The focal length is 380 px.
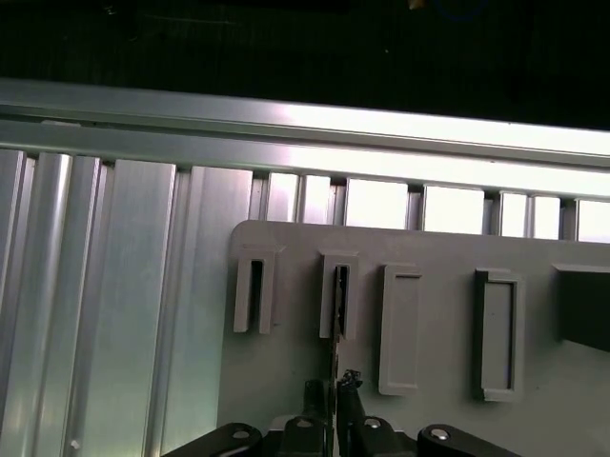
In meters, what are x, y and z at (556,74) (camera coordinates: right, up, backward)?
(0.702, 0.443, -1.039)

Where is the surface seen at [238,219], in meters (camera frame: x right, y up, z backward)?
(-0.033, 0.007, -0.190)

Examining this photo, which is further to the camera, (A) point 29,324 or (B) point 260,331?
(A) point 29,324

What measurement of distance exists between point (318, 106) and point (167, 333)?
0.14 m

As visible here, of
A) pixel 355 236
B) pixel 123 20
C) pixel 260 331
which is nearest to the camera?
pixel 260 331

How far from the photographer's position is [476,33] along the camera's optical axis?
1041mm

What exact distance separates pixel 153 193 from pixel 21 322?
0.302 ft

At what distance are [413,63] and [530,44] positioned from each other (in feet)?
1.10

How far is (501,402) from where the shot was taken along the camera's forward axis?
0.590 ft

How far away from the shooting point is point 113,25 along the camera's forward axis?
103.0 centimetres

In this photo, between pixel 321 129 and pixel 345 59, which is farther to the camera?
pixel 345 59

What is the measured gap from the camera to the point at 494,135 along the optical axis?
0.19 m

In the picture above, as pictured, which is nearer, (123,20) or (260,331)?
(260,331)

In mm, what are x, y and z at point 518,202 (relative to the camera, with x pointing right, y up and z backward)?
(111, 16, -193)

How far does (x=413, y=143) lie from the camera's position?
7.65 inches

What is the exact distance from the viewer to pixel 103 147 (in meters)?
0.19

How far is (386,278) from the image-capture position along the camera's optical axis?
0.569ft

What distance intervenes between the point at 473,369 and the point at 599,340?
0.05 m

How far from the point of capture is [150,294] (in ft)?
0.62

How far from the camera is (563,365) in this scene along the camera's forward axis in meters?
0.18

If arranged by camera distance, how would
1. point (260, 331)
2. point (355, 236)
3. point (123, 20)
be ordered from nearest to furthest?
point (260, 331)
point (355, 236)
point (123, 20)

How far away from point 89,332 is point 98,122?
0.353 ft

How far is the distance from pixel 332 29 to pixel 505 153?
992mm
